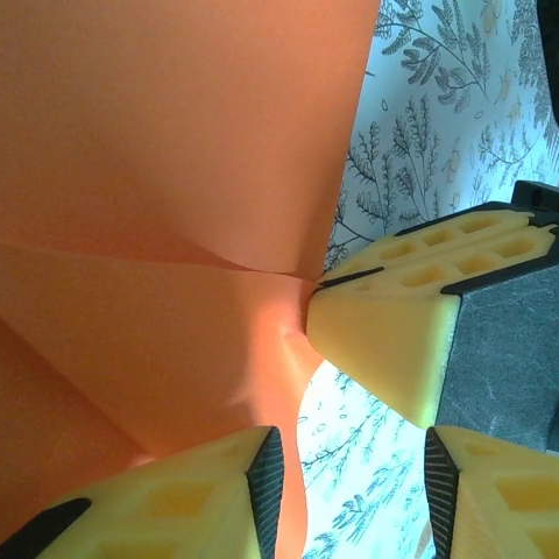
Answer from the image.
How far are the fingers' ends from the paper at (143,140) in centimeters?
Approximately 7.0 cm.
